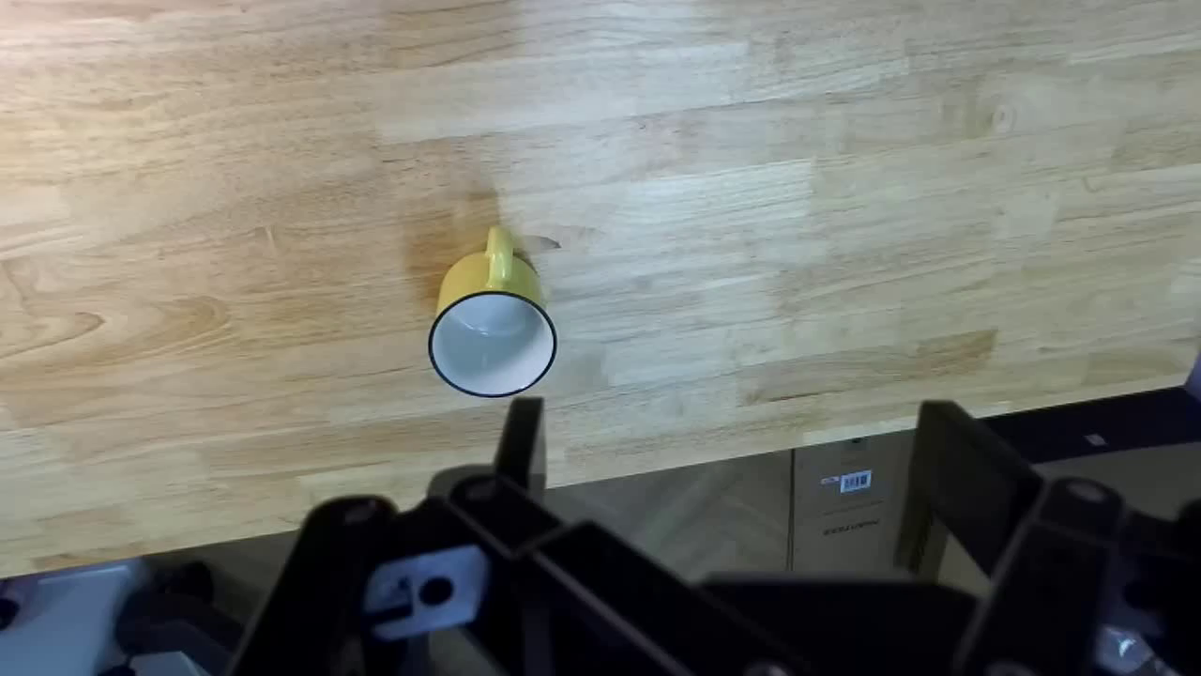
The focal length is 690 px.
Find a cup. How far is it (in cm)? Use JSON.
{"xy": [493, 342], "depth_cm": 58.4}
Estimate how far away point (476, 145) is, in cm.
52.3
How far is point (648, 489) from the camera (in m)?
1.72
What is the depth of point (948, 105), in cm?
56.4
